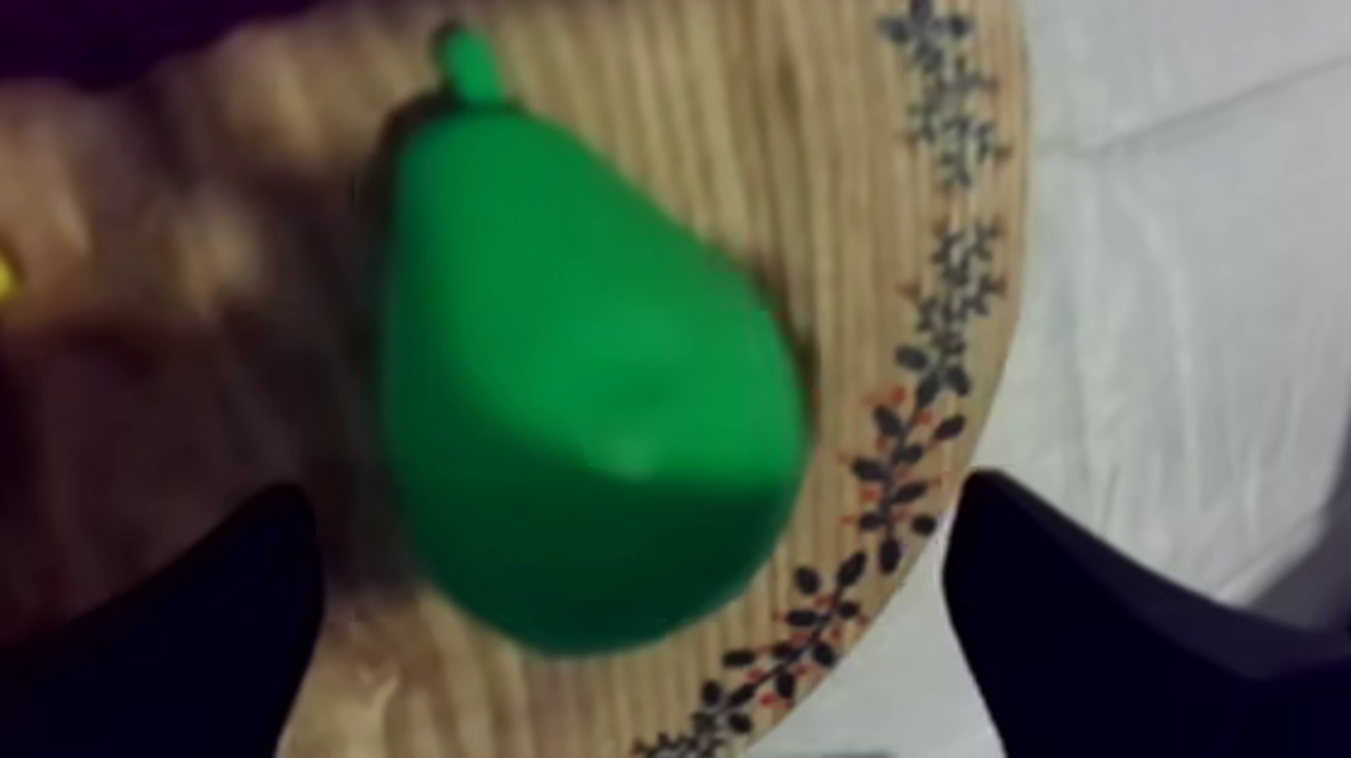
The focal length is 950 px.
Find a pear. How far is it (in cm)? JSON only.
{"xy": [589, 411], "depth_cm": 12.3}
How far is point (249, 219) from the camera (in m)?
0.16
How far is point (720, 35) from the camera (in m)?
0.17
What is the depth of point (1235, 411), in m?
0.25
